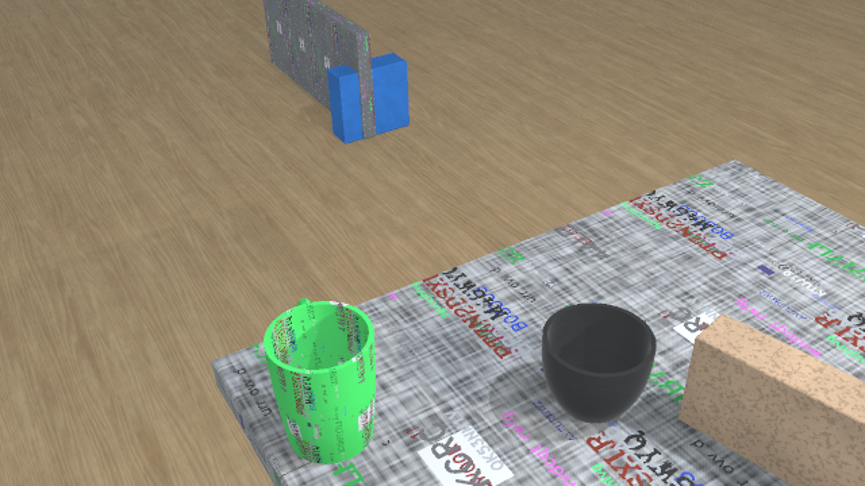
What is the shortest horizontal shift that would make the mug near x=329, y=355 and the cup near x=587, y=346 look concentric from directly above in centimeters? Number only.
19.8
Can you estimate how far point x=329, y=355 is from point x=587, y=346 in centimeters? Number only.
20.0
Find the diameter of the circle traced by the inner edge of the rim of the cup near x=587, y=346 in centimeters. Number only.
7.4
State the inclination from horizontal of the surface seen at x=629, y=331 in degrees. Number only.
87
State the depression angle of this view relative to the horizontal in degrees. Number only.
35
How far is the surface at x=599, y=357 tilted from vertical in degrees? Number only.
22
